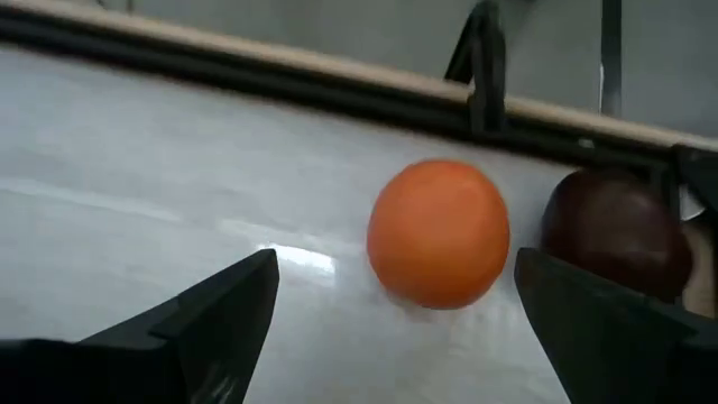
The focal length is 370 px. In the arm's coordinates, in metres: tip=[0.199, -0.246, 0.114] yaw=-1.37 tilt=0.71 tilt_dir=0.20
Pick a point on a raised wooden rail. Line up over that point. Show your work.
Raised wooden rail: pixel (337, 79)
Spot straight below the gripper: (381, 302)
Error right in the picture ≈ -0.028 m
Error up in the picture ≈ 0.147 m
Picture right, in the arm's axes = (cos(yaw), sin(yaw)) = (cos(-1.37), sin(-1.37)) = (0.199, -0.980)
Picture up, in the arm's axes = (-sin(yaw), cos(yaw)) = (0.980, 0.199)
Move = error right * picture right + error up * picture up = -0.028 * (0.199, -0.980) + 0.147 * (0.980, 0.199) = (0.138, 0.057) m
Goal = tip + move = (0.199, -0.246) + (0.138, 0.057) = (0.337, -0.189) m
Length of the move = sqrt(0.138^2 + 0.057^2) = 0.149 m
Already lined up (within 0.02 m)? 0.149 >= 0.02, so no
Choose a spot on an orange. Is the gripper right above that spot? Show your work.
Orange: pixel (438, 232)
Spot straight below the gripper: (381, 302)
Error right in the picture ≈ 0.025 m
Error up in the picture ≈ 0.027 m
Picture right, in the arm's axes = (cos(yaw), sin(yaw)) = (cos(-1.37), sin(-1.37)) = (0.199, -0.980)
Picture up, in the arm's axes = (-sin(yaw), cos(yaw)) = (0.980, 0.199)
Move = error right * picture right + error up * picture up = 0.025 * (0.199, -0.980) + 0.027 * (0.980, 0.199) = (0.031, -0.019) m
Goal = tip + move = (0.199, -0.246) + (0.031, -0.019) = (0.230, -0.265) m
Length of the move = sqrt(0.031^2 + (-0.019)^2) = 0.036 m
Lined up (within 0.02 m)? 0.036 >= 0.02, so no
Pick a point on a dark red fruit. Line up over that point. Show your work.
Dark red fruit: pixel (617, 230)
Spot straight below the gripper: (381, 302)
Error right in the picture ≈ 0.119 m
Error up in the picture ≈ 0.031 m
Picture right, in the arm's axes = (cos(yaw), sin(yaw)) = (cos(-1.37), sin(-1.37)) = (0.199, -0.980)
Picture up, in the arm's axes = (-sin(yaw), cos(yaw)) = (0.980, 0.199)
Move = error right * picture right + error up * picture up = 0.119 * (0.199, -0.980) + 0.031 * (0.980, 0.199) = (0.054, -0.110) m
Goal = tip + move = (0.199, -0.246) + (0.054, -0.110) = (0.253, -0.356) m
Length of the move = sqrt(0.054^2 + (-0.110)^2) = 0.123 m
Already lined up (within 0.02 m)? 0.123 >= 0.02, so no
